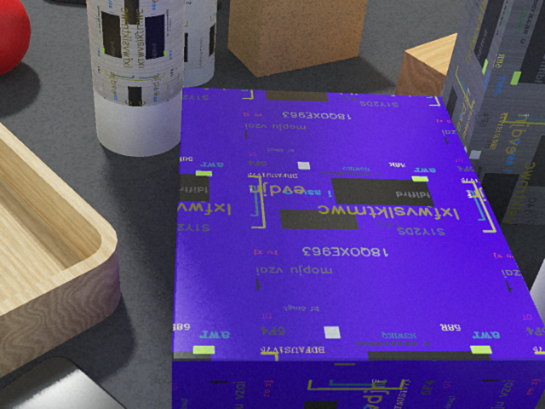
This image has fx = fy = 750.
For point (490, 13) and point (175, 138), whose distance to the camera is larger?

Point (175, 138)

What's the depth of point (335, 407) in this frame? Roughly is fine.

Roughly 33 centimeters

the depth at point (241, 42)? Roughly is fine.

Roughly 61 centimeters

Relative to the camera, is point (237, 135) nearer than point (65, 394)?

No

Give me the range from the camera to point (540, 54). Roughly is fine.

Roughly 40 centimeters

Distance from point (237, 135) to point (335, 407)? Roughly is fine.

Roughly 17 centimeters

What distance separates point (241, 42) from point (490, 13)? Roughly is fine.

Roughly 24 centimeters

